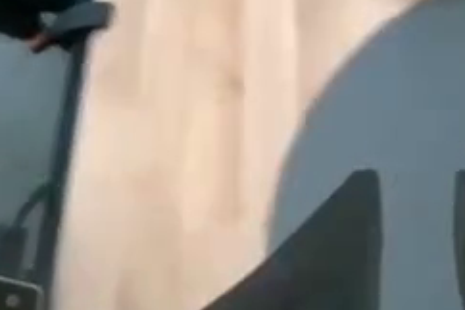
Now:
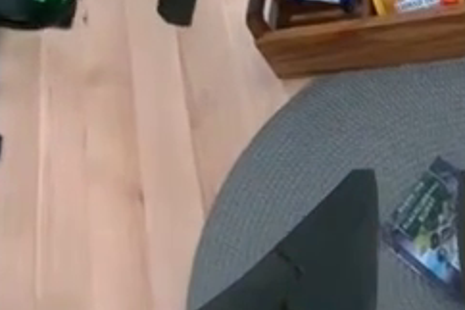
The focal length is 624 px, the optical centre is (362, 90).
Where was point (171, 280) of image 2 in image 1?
[261, 174]
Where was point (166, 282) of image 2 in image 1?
[255, 175]
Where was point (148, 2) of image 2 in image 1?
out of view
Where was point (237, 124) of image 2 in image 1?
[346, 27]
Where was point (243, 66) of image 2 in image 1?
out of view
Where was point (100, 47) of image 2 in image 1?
out of view
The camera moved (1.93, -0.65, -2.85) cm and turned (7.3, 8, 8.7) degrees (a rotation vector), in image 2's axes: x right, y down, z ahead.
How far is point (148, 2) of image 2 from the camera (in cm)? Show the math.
Same point in image 1: out of view, so can't triangulate
Depth ~ 58.7 cm
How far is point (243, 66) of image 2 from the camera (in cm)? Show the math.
Same point in image 1: out of view, so can't triangulate
Depth ~ 51.0 cm
